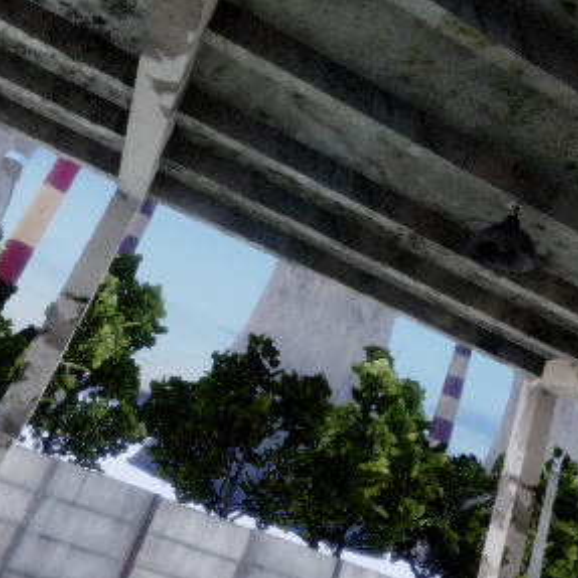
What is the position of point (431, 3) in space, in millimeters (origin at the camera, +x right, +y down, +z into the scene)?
(833, -1658, 3498)

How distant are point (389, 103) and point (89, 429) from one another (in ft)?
64.7

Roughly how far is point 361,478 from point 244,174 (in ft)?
58.8

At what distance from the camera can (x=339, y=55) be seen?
15.2 feet

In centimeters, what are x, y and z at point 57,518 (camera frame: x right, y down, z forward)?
(-618, 611, 1907)

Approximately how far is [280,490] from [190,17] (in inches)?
843

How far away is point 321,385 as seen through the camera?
2352cm

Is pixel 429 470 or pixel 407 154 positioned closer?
pixel 407 154

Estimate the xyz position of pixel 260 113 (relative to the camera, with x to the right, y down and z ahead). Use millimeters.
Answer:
(-231, -1603, 5710)

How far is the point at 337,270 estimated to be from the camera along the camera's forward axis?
26.4ft

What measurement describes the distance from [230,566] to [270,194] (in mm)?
16013

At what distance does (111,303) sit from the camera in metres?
23.3

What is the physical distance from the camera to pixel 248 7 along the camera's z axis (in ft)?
14.8

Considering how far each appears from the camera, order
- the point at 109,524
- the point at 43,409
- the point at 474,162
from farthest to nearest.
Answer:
the point at 43,409 > the point at 109,524 > the point at 474,162

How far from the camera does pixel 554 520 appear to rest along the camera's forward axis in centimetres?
2685

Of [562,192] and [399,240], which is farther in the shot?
[399,240]

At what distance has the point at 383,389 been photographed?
26.4 m

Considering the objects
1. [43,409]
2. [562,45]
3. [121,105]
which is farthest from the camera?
[43,409]

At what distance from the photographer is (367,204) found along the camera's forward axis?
6.01 meters

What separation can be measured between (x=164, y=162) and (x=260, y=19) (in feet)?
7.92

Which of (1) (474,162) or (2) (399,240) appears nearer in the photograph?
(1) (474,162)

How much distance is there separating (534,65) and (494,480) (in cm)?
2823

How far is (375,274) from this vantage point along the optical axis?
321 inches
